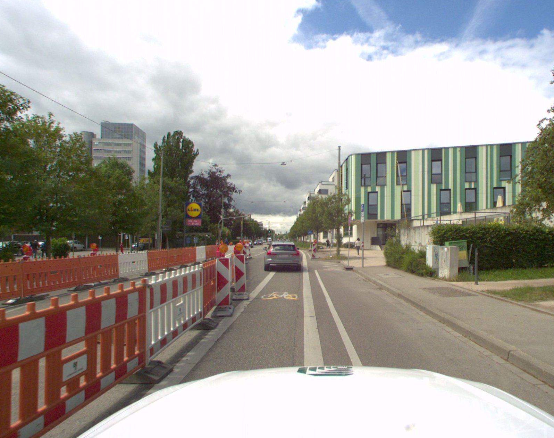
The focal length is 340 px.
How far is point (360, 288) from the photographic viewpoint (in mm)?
10573

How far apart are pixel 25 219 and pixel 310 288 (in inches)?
674

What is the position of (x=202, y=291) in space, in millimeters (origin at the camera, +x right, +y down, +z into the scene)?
(-1254, 1274, 6098)

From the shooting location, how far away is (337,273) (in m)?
15.4

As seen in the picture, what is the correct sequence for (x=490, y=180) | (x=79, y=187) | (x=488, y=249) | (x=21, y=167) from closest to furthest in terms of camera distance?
(x=488, y=249)
(x=21, y=167)
(x=79, y=187)
(x=490, y=180)

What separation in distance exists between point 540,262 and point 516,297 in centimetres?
684

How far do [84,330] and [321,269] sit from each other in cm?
1567

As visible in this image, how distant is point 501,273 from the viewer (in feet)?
35.5

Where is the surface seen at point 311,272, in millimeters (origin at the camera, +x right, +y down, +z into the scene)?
(1788, 2585, 16149)

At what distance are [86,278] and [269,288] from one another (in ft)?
20.2

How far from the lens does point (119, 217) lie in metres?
28.5

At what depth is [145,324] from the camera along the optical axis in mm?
3954

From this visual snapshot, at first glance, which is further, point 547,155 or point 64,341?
point 547,155

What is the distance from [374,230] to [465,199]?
11.7 meters

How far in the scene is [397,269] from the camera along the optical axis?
609 inches

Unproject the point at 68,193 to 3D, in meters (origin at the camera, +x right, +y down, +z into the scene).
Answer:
(-11.73, -1.39, 21.32)

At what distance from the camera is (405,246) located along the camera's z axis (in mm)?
15910

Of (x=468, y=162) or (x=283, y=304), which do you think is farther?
(x=468, y=162)

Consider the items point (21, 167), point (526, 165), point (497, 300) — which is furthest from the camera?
point (21, 167)

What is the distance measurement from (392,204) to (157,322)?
119 ft

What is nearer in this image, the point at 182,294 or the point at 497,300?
the point at 182,294

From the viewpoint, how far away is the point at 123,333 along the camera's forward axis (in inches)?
139

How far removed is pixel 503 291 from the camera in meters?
7.97
